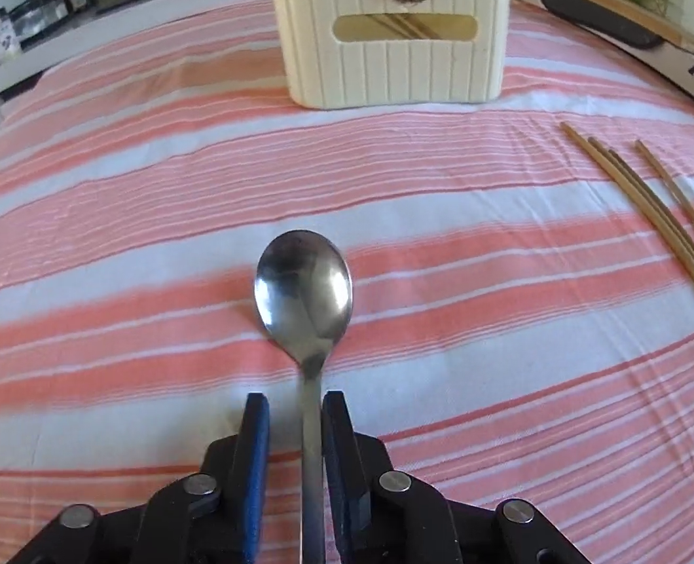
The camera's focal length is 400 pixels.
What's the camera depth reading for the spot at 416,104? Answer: 25.7 centimeters.
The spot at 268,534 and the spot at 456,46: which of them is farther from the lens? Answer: The spot at 456,46.
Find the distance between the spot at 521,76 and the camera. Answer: 29.6 centimeters.
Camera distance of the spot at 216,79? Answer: 30.3 centimeters.
